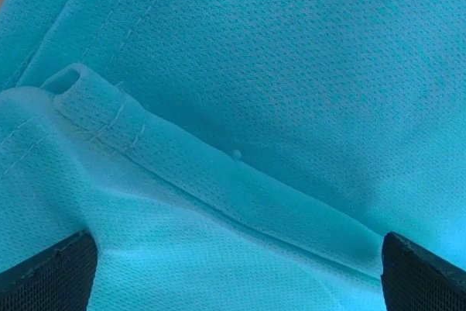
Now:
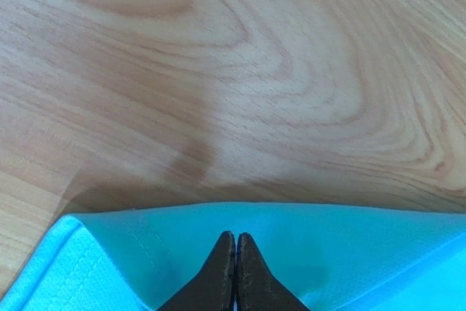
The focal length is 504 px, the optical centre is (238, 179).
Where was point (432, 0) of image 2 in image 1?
out of view
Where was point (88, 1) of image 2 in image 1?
out of view
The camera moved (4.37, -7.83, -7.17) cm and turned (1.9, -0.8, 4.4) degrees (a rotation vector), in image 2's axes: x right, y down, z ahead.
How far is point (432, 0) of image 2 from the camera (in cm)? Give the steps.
In image 1: out of view, so can't triangulate
Depth: about 15.4 cm
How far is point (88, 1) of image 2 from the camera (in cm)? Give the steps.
In image 1: out of view, so can't triangulate
Depth: about 13.4 cm
